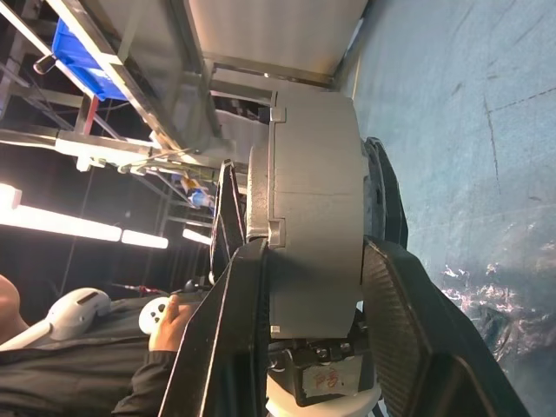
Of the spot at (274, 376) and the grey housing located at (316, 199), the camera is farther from the spot at (274, 376).
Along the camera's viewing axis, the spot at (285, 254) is 3.5 inches out.
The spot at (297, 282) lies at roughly 3.6 inches from the camera.
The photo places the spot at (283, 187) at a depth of 3.7 inches.
